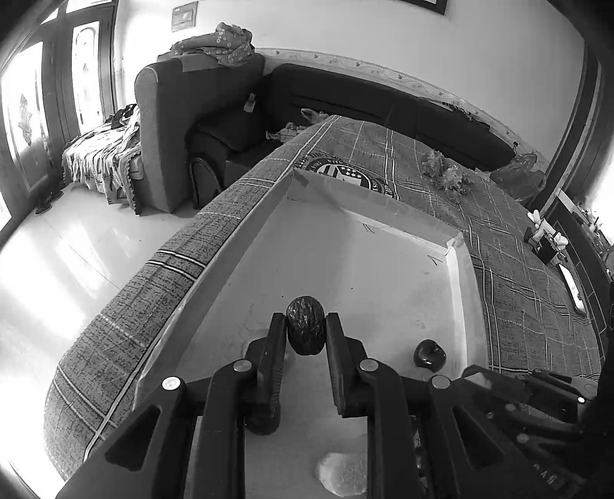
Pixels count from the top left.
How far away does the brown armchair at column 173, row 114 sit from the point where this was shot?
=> About 856 mm.
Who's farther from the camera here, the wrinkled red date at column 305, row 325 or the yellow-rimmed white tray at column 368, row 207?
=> The yellow-rimmed white tray.
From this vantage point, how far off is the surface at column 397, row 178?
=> About 389 mm.
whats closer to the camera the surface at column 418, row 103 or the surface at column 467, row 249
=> The surface at column 467, row 249.
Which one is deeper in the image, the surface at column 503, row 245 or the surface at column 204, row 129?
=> The surface at column 204, row 129.
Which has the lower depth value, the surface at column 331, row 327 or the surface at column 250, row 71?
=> The surface at column 331, row 327.
